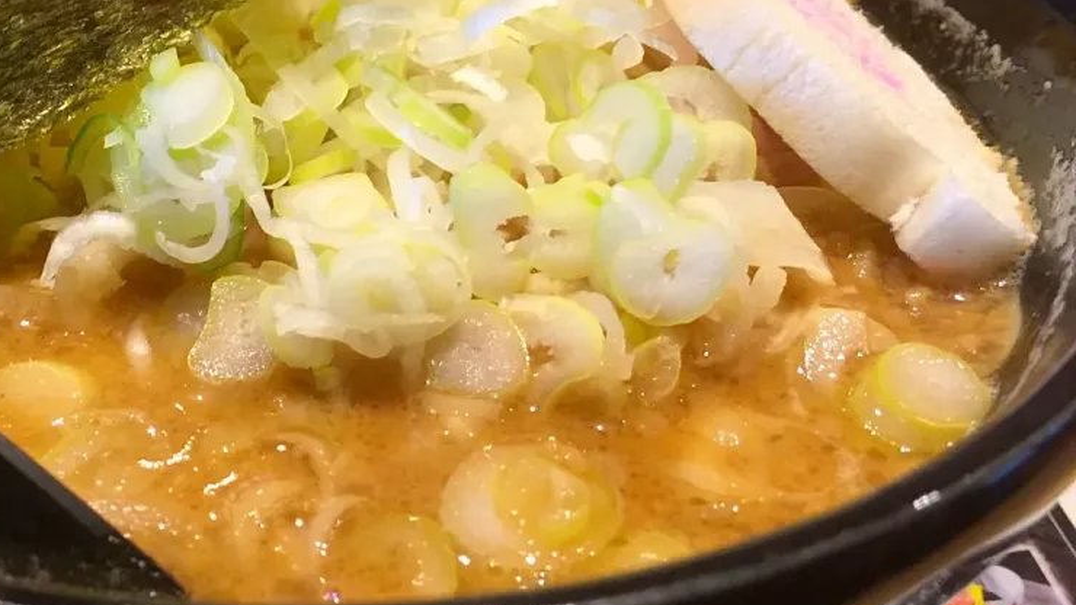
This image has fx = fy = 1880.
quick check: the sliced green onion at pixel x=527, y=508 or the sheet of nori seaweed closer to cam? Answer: the sliced green onion
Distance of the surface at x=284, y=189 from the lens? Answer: around 217 mm
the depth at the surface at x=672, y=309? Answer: around 207 mm
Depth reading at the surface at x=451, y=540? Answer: around 191 mm
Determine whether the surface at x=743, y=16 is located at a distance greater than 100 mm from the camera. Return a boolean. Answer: true
